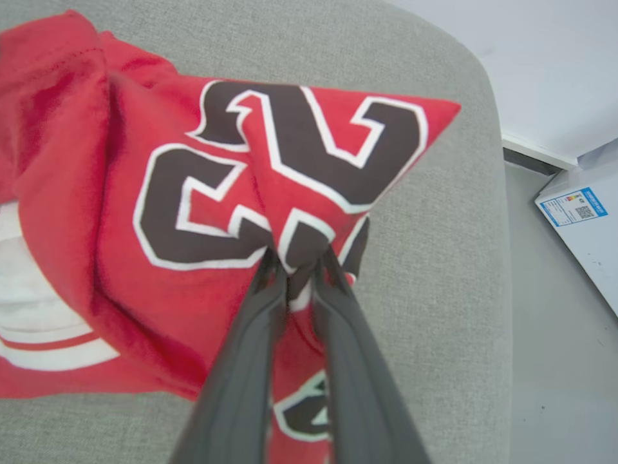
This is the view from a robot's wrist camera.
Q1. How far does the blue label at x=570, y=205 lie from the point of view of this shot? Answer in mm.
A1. 730 mm

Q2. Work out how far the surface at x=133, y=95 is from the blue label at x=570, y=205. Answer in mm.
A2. 909 mm

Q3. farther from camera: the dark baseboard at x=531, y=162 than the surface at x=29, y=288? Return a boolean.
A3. true

